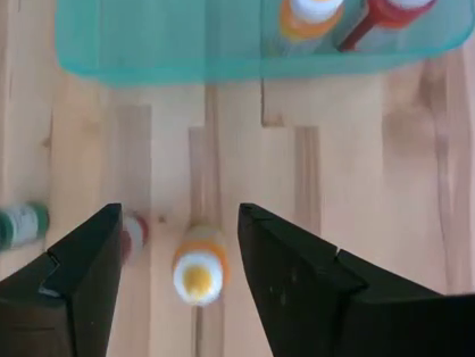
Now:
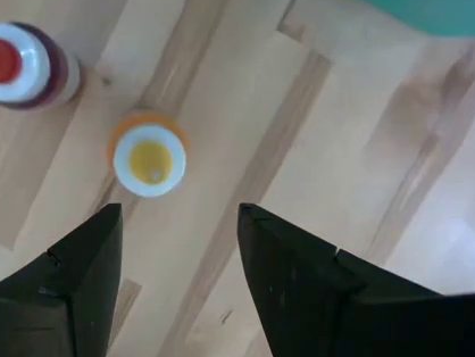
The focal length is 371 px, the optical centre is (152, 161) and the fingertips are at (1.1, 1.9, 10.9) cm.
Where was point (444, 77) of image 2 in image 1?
[418, 92]
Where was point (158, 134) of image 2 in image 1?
[203, 260]
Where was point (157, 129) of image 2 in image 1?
[202, 256]
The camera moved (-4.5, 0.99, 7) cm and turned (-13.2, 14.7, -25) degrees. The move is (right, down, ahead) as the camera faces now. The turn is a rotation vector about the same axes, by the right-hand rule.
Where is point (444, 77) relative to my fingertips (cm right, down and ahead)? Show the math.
Match in image 1: (418, 92)
Lens distortion: small
With the camera's turn undone = (418, 92) rotated by (13.2, -14.7, 25) degrees = (323, 108)
Disparity in x = 323 - 444 = -121 px
Pixels from centre = 323 - 152 = 171 px
Depth = (focal length × move right - pixels from centre × move ahead) / disparity = (371 × (-4.5) - 171 × 7) / (-121) = (-1669.5 - 1197) / (-121) = -2866.5 / (-121) = 23.7 cm
Right of the camera ≈ 19.0 cm
Down from the camera ≈ -5.4 cm
From the fingertips = (right, down, depth) - fingertips = (19.0, -5.4, 23.7) - (1.1, 1.9, 10.9) = (17.9, -7.3, 12.8) cm
Between the fingers? no
